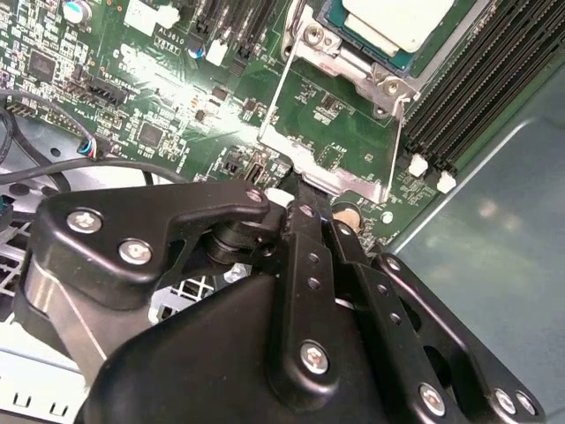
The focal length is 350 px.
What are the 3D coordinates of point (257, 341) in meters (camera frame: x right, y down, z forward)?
(-0.005, 0.026, 0.069)

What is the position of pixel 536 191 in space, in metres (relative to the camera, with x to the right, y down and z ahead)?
(0.118, -0.009, 0.160)

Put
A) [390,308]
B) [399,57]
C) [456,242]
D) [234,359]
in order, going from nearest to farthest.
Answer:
[234,359]
[390,308]
[399,57]
[456,242]

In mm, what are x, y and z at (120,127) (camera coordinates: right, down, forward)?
(-86, -45, 188)

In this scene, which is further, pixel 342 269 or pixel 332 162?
pixel 332 162

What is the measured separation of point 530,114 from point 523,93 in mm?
11

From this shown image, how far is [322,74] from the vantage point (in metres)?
0.173

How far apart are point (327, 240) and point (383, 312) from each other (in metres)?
0.045

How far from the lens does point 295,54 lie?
0.164 metres

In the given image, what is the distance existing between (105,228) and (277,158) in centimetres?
13.6

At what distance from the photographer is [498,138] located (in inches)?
7.37

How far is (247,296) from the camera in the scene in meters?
0.078

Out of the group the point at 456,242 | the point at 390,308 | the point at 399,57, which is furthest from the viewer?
the point at 456,242

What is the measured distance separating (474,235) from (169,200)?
16.4cm

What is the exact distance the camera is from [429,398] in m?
0.065

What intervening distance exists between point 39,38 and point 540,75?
0.797 feet

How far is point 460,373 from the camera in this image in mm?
90

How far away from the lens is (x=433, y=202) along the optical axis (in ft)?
0.697

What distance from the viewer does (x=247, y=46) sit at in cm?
16.1

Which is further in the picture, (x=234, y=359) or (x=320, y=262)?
(x=320, y=262)

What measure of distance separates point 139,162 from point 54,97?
5.3 centimetres

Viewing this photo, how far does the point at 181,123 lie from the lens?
186 millimetres

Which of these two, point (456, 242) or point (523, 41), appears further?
point (456, 242)
